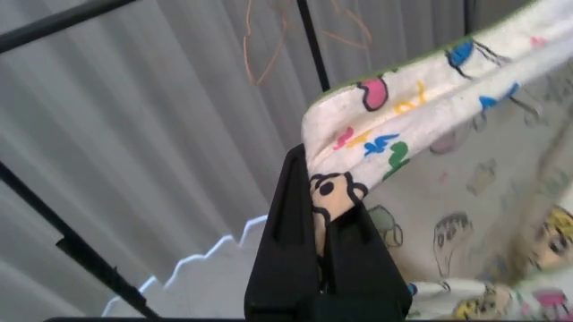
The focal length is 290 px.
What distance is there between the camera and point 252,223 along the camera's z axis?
1.583 m

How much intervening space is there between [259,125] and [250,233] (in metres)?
0.580

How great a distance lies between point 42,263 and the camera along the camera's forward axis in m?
1.221

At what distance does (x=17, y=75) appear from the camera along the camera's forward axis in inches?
37.47

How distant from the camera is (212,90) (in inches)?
48.12

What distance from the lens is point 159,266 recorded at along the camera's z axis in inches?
56.71

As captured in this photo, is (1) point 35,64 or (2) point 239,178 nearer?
(1) point 35,64

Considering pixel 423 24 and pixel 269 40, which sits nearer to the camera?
pixel 269 40

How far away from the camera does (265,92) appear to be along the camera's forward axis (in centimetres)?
130.1

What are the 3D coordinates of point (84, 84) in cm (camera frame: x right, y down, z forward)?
(-72.3, -28.6, 104.3)

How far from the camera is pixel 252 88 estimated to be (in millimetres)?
1276

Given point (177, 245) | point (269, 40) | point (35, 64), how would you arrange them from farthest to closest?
point (177, 245), point (269, 40), point (35, 64)

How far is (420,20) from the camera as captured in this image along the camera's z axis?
58.80 inches

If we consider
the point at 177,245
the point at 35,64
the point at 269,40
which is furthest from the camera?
the point at 177,245

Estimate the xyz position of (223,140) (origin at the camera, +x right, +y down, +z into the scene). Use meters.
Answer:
(-0.278, -0.102, 1.328)

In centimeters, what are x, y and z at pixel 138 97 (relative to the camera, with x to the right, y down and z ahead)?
(-56.9, -25.9, 112.9)

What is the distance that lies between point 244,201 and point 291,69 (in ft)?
2.292

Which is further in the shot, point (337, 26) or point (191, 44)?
point (337, 26)

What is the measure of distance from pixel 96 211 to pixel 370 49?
145.8cm

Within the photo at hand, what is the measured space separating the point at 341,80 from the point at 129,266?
4.501ft

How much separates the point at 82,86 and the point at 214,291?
0.999 meters

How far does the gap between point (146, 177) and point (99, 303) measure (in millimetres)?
707

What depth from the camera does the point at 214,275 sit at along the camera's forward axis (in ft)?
4.586
